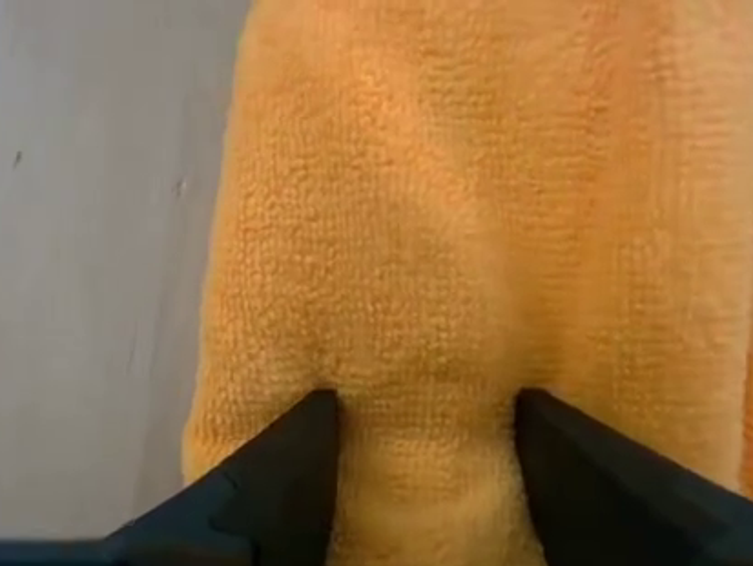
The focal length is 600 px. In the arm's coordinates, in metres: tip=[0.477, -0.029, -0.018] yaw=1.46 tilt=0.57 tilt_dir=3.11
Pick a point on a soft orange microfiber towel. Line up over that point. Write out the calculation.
Soft orange microfiber towel: pixel (485, 274)
Where the gripper would land: (420, 428)
Gap right in the picture: about 0.010 m
Gap up in the picture: about 0.025 m
Picture right, in the arm's axes = (cos(yaw), sin(yaw)) = (cos(1.46), sin(1.46)) = (0.111, 0.994)
Picture up, in the arm's axes = (-sin(yaw), cos(yaw)) = (-0.994, 0.111)
Move = gap right * picture right + gap up * picture up = 0.010 * (0.111, 0.994) + 0.025 * (-0.994, 0.111) = (-0.024, 0.013) m
Goal = tip + move = (0.477, -0.029) + (-0.024, 0.013) = (0.453, -0.016) m
Length of the move = sqrt((-0.024)^2 + 0.013^2) = 0.027 m
Lined up before moving (within 0.02 m)? 0.027 >= 0.02, so no
